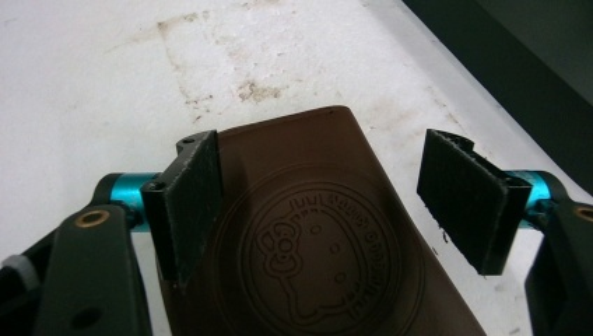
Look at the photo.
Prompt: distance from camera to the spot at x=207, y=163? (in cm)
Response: 9.4 centimeters.

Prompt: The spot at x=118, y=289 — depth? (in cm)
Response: 5.0 centimeters.

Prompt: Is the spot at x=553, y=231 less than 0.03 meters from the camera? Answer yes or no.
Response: No.

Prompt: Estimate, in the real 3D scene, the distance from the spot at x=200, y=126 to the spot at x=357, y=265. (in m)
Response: 0.096 meters.

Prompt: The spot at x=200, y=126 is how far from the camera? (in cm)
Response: 14.6 centimeters.

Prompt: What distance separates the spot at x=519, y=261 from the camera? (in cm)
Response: 12.0 centimeters.

